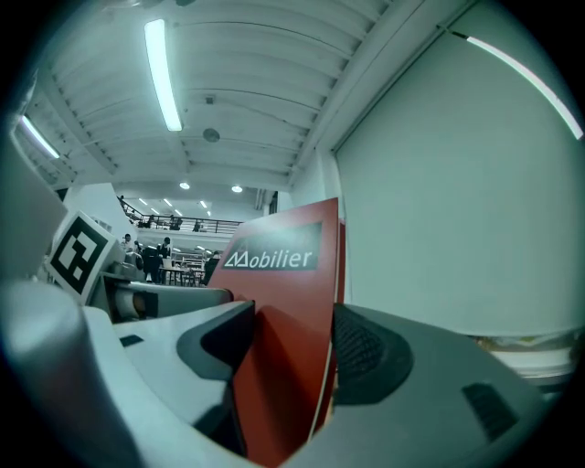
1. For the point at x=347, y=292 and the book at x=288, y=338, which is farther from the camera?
the point at x=347, y=292
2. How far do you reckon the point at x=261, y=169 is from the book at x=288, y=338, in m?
roughly 2.68 metres
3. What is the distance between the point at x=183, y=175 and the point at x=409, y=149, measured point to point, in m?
roughly 3.07 metres
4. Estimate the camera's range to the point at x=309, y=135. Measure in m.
roughly 1.61 metres
